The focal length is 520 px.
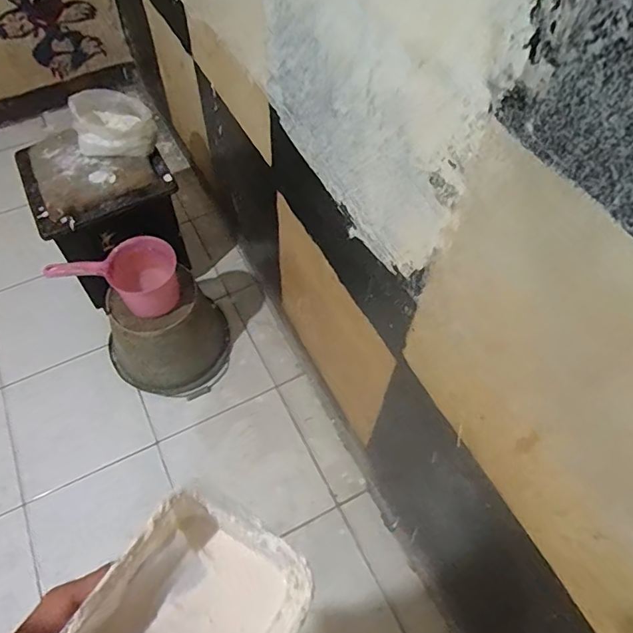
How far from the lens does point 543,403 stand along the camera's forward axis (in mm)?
489

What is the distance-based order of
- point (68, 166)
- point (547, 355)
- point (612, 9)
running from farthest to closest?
point (68, 166) → point (547, 355) → point (612, 9)

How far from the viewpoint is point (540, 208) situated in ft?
1.255

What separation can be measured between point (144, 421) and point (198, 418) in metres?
0.124

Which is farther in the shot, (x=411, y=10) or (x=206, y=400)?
(x=206, y=400)

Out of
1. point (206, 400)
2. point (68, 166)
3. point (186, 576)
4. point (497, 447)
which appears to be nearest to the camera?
point (186, 576)

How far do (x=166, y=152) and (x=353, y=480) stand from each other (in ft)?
3.904

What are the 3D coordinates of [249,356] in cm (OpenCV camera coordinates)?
(-16.6, 9.7, 128.3)

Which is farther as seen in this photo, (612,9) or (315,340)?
(315,340)

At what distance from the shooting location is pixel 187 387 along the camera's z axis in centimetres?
122.9

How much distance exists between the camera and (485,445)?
615 millimetres

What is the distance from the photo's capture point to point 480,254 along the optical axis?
1.548ft

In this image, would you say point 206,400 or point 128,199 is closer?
point 128,199

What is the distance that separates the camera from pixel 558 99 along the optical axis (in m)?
0.330

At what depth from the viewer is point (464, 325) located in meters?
0.547

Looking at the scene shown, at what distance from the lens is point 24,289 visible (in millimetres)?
1354

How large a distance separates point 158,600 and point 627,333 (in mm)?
369

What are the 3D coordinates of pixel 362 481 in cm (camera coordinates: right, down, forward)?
(9.6, 35.2, 115.0)

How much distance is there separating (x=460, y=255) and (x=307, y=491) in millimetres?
792

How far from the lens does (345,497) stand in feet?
3.732

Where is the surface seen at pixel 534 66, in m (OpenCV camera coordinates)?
(0.138, -0.159, 0.336)

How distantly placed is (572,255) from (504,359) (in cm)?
16.8

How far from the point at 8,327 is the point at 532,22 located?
1.366 metres
